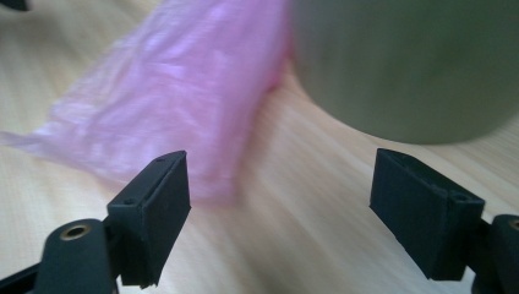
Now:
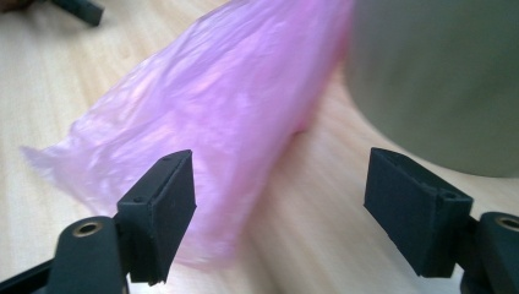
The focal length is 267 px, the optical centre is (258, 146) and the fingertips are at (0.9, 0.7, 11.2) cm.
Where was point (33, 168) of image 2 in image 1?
[13, 148]
